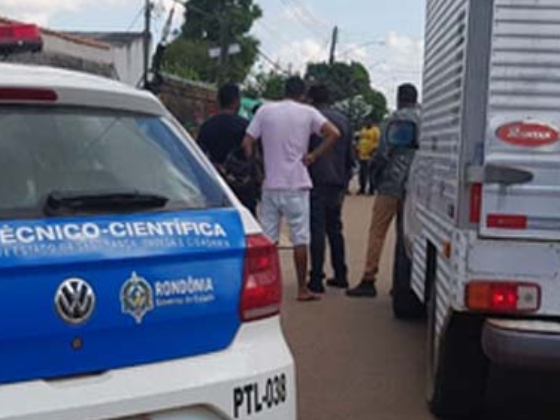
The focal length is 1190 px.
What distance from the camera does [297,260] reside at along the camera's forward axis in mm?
10062

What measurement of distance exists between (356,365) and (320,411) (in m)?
1.30

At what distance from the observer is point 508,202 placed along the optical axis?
5.14 metres

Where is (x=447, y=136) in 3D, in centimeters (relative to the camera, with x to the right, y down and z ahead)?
(86, -38, 614)

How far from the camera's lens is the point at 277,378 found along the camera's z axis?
12.3 ft

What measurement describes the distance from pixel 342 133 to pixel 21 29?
5296 millimetres

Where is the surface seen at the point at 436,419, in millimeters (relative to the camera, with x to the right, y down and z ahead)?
(828, 1103, 6188)

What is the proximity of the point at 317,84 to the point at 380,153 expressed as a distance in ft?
2.90

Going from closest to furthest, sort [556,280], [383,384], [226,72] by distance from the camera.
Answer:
[556,280], [383,384], [226,72]

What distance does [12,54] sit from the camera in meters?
6.23

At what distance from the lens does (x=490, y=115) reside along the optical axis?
516 centimetres

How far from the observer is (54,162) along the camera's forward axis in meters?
3.63

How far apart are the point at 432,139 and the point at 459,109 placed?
1.68 m

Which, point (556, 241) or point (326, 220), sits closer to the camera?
point (556, 241)

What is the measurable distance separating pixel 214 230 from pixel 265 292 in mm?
264

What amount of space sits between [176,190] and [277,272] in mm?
426

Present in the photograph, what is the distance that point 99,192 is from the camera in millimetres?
3607

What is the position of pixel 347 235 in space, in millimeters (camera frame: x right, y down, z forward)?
(956, 364, 16838)

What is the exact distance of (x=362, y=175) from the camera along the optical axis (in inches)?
1129

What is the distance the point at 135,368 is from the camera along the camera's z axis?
344 cm

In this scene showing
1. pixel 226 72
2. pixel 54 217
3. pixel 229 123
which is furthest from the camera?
pixel 226 72

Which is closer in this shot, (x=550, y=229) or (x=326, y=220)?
(x=550, y=229)

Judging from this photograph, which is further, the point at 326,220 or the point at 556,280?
the point at 326,220
